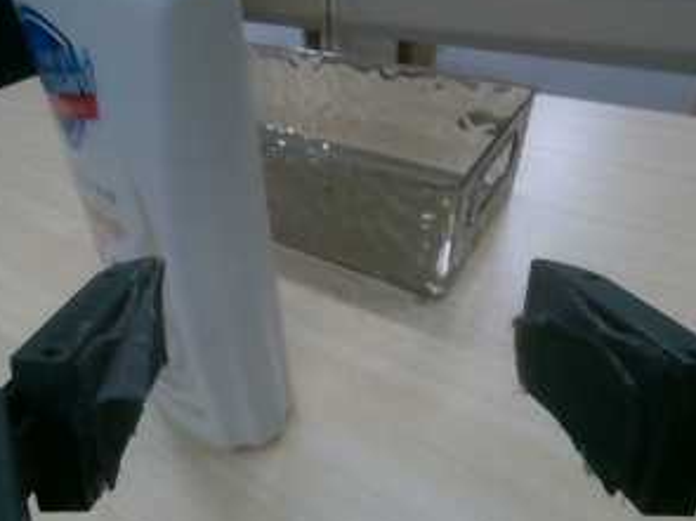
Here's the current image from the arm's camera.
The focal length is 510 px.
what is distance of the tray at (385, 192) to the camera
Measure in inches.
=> It's 10.5 inches away.
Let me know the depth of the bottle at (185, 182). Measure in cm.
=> Roughly 14.6 centimetres from the viewpoint.
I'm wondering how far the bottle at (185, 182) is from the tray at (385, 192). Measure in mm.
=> I get 138 millimetres.
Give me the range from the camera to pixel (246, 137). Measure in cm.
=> It's roughly 15.0 centimetres from the lens.
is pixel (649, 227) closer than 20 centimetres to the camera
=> nope
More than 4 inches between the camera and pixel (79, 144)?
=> yep
